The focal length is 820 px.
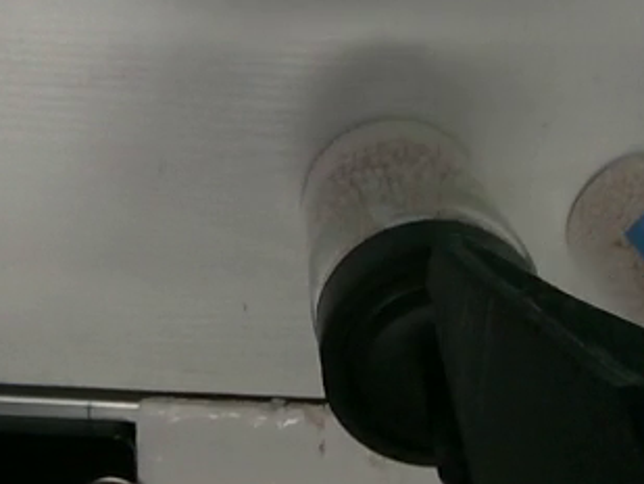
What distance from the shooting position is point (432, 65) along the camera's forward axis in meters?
0.29

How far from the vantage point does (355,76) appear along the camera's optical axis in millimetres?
285

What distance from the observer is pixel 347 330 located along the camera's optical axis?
206 millimetres

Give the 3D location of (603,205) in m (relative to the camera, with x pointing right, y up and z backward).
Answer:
(0.097, 0.013, -0.295)

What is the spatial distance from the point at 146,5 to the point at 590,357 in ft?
0.72

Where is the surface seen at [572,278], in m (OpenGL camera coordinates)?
(0.095, -0.013, -0.325)

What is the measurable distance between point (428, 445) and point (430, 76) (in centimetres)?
13.2

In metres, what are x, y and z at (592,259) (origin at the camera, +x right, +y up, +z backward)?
(0.094, -0.005, -0.296)

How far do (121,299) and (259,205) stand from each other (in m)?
0.07

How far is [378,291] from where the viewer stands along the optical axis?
203 mm

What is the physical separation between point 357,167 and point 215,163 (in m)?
0.06

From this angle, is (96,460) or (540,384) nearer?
(540,384)

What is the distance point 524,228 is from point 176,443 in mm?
168

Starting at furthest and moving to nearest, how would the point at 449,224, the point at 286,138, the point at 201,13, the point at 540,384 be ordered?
the point at 286,138 → the point at 201,13 → the point at 449,224 → the point at 540,384

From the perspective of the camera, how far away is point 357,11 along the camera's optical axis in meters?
0.28

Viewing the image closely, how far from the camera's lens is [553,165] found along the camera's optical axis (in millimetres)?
305

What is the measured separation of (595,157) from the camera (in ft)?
1.00

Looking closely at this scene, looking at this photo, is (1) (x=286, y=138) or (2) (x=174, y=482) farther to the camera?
(2) (x=174, y=482)

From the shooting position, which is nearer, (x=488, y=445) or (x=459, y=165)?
(x=488, y=445)

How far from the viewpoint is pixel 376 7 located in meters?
0.28

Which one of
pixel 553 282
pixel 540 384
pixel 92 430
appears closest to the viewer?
pixel 540 384

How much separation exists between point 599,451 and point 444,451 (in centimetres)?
10.2

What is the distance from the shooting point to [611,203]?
29.2 cm
